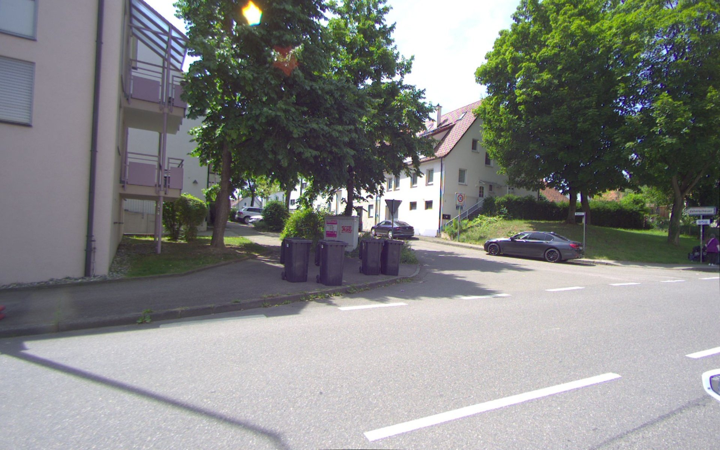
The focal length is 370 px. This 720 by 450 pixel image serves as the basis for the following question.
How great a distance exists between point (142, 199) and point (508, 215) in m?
25.8

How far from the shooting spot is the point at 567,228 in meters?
25.2

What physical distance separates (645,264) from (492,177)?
16.0m

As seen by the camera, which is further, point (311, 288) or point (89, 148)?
point (89, 148)

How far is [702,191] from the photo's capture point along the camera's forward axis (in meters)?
27.8

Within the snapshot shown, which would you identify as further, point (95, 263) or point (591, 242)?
point (591, 242)

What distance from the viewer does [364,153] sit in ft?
48.2

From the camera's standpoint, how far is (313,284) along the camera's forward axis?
8.18m

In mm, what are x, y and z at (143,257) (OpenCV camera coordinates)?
(-5937, 757, 9987)

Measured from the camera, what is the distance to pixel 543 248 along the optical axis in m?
18.9

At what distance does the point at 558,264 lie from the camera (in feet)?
52.0

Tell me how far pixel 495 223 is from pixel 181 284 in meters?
24.1

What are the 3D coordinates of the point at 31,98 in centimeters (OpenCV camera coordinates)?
(-730, -274, 813)

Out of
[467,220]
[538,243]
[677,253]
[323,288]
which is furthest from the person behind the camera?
[467,220]

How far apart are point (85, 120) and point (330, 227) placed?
9168 mm

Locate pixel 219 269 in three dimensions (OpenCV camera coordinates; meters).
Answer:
(-3.63, 1.03, 9.39)

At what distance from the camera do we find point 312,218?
19.5 meters

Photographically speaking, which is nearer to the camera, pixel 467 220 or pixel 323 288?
pixel 323 288

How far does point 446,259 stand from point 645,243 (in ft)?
50.2

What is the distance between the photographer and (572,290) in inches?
365

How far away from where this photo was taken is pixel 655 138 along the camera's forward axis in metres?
18.5

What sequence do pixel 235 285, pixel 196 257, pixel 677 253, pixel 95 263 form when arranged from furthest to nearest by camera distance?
pixel 677 253, pixel 196 257, pixel 95 263, pixel 235 285

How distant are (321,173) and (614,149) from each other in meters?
17.7
